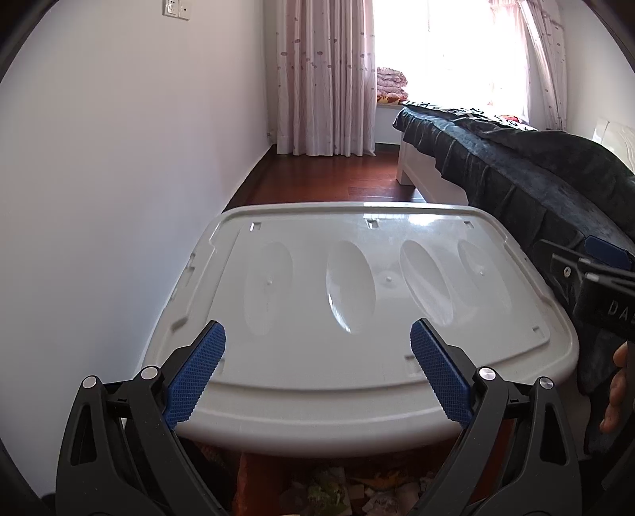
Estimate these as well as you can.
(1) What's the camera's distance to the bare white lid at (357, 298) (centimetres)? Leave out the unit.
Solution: 32.5
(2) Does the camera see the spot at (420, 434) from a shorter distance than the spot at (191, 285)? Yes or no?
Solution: Yes
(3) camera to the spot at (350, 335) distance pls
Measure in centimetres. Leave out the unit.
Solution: 27.9
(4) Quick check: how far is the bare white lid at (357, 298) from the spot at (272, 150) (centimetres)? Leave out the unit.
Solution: 185.4
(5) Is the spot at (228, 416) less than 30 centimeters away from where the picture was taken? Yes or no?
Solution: Yes
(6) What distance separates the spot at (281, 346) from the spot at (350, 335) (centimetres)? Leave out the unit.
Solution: 8.2
